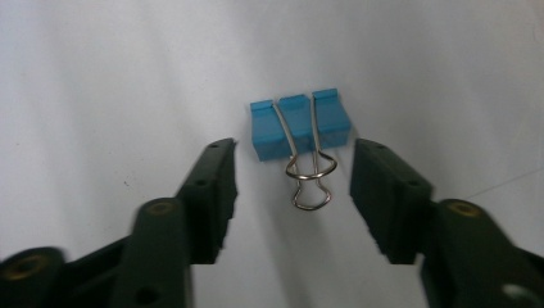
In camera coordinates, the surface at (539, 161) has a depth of 5.0 in.
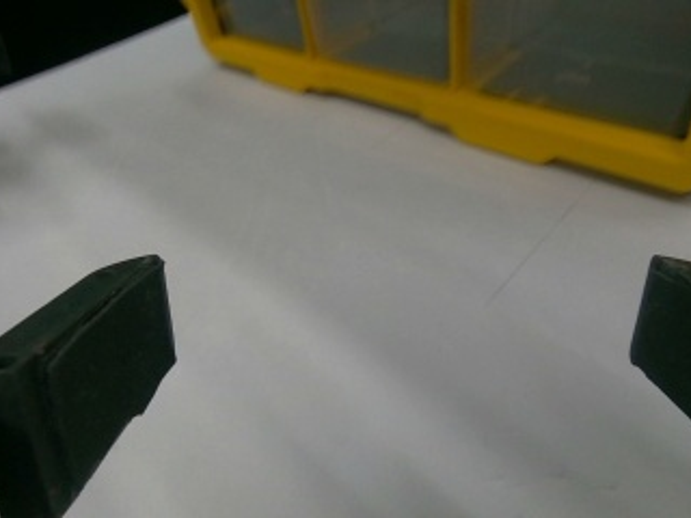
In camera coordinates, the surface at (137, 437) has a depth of 6.6 in.
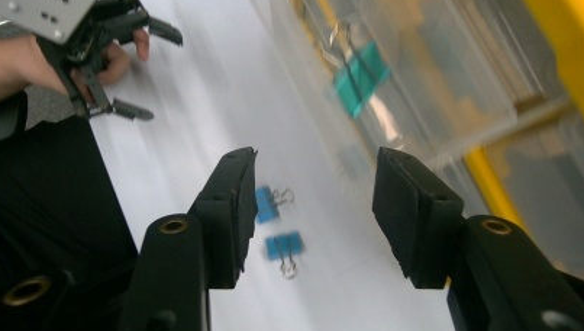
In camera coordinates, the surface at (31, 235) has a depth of 17.0 in.
